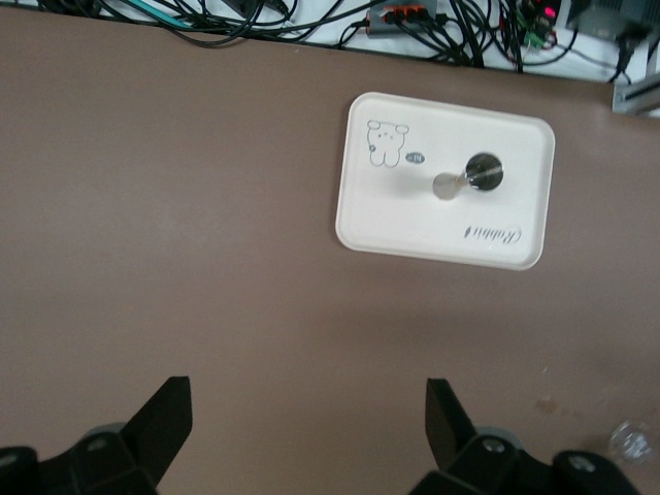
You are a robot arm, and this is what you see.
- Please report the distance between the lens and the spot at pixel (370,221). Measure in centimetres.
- That's 56.6 cm.
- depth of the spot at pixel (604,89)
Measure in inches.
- 23.5 in.
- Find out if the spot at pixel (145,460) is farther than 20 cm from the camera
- no
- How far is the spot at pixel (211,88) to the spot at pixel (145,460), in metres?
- They're about 0.525 m apart.
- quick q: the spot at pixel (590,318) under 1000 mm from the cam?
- yes
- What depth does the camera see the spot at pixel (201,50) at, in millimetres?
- Estimated at 541 mm.
